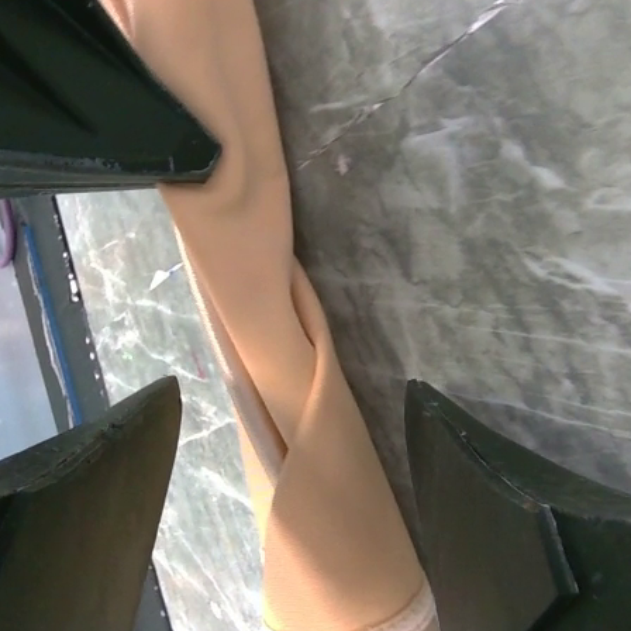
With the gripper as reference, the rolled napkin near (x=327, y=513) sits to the right.
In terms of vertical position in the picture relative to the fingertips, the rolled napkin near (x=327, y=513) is further down.
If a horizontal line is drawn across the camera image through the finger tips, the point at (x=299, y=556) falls below it.
